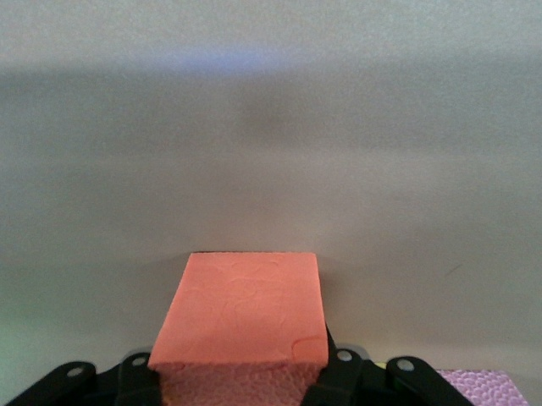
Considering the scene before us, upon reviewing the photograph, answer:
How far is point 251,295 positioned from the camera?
0.13 m

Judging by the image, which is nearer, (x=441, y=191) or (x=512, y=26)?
(x=512, y=26)

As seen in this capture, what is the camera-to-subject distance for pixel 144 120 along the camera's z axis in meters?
0.13

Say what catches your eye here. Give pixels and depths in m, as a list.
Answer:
- orange cube [241, 317]: 0.117 m

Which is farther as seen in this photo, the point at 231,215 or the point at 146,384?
the point at 231,215

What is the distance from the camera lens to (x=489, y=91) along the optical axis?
0.12 metres

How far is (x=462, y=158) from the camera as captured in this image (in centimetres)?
13.3

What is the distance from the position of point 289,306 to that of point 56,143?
0.12 meters

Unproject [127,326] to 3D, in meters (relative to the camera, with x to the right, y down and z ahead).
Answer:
(-0.083, 0.070, 0.185)

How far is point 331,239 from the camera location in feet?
0.50

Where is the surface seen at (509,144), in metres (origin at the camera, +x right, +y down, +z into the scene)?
(0.094, -0.024, 0.129)

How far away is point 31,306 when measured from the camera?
18.2 centimetres

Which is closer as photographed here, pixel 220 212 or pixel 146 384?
pixel 146 384

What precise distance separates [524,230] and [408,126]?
0.248 feet

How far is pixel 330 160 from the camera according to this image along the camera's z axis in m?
0.14

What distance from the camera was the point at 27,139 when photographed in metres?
0.14

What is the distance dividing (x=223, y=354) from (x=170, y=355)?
1.6 centimetres

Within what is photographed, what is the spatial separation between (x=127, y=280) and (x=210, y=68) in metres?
0.12
